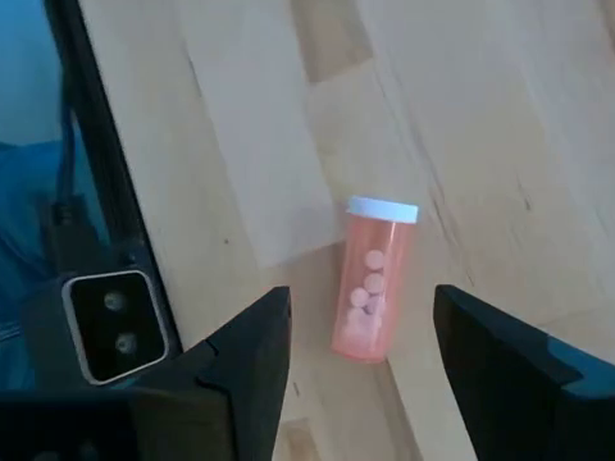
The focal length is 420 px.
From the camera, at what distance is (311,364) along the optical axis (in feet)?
0.60

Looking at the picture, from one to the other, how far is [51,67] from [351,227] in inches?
8.53

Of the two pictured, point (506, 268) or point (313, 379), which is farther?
point (313, 379)

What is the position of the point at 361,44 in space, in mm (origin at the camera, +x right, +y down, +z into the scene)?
(24, -81, 178)

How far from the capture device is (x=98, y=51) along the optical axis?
0.22 meters

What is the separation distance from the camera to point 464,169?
0.16 m

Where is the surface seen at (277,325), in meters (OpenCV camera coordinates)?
(-0.006, 0.019, 0.085)

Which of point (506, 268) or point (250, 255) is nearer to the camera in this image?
point (506, 268)

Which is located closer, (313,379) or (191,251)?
(313,379)

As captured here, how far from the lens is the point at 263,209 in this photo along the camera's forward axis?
0.19 metres

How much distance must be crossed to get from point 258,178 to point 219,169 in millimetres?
20

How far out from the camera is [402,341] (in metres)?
0.17

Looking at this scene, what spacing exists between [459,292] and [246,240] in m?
0.12

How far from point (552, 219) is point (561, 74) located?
0.06 meters

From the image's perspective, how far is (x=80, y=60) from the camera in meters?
0.23

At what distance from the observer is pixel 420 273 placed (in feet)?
0.55

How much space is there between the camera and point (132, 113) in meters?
0.21
